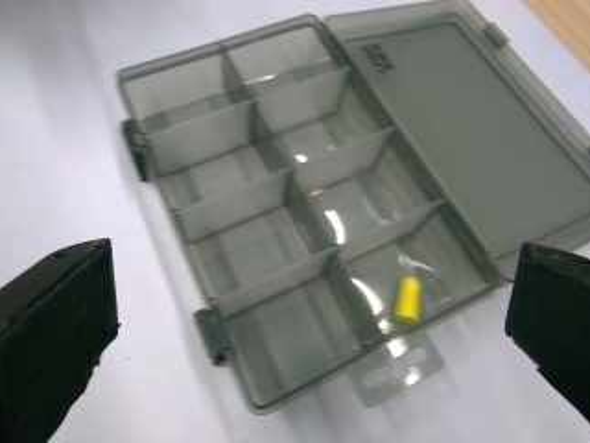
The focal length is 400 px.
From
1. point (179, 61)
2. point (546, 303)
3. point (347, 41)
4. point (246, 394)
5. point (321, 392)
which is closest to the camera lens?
point (546, 303)

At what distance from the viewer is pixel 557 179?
267 millimetres

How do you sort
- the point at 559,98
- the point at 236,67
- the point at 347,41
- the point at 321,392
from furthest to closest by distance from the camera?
the point at 559,98, the point at 347,41, the point at 236,67, the point at 321,392

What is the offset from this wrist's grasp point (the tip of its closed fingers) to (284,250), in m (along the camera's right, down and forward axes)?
(-0.008, 0.010, 0.120)

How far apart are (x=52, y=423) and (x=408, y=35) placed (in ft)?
1.047

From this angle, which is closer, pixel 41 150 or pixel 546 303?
pixel 546 303

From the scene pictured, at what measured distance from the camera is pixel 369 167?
255 mm

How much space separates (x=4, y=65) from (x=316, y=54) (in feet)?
0.723

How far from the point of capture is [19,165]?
241 mm

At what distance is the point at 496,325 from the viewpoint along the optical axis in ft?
0.754

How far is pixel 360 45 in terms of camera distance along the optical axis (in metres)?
0.282

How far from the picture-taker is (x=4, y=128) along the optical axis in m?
0.250

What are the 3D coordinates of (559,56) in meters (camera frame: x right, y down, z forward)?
(0.204, -0.128, 0.322)

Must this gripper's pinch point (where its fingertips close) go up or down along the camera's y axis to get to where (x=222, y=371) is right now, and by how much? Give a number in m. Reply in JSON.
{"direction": "down", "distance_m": 0.071}

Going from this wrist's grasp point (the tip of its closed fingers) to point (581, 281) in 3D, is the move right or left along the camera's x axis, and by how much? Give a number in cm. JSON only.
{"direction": "right", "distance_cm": 4.8}

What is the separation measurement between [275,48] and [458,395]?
23.0cm

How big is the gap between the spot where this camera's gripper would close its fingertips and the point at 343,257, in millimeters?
100

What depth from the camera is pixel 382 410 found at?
0.677 ft

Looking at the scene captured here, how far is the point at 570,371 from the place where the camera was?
0.077 meters

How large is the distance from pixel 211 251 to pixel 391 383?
0.384 feet

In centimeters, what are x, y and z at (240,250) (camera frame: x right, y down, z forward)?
(-3.2, 1.7, 23.1)

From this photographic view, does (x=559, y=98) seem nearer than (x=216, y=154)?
No

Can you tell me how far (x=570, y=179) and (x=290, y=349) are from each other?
8.31 inches

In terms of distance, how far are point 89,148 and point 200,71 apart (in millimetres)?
87

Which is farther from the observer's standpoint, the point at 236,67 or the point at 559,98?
the point at 559,98

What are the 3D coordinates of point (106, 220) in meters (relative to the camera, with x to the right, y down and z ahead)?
(-0.113, -0.001, 0.232)

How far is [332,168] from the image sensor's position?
232 mm
